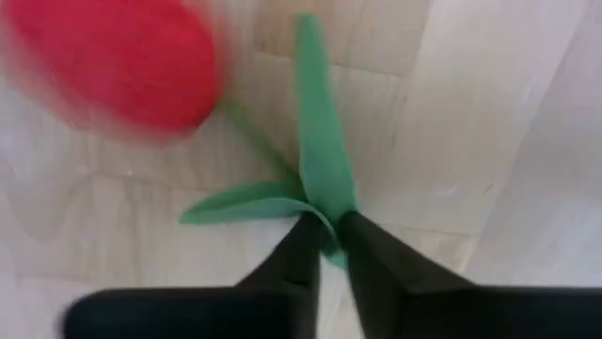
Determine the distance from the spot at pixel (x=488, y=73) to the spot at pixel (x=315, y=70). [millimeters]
51
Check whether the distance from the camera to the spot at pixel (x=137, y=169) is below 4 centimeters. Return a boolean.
False
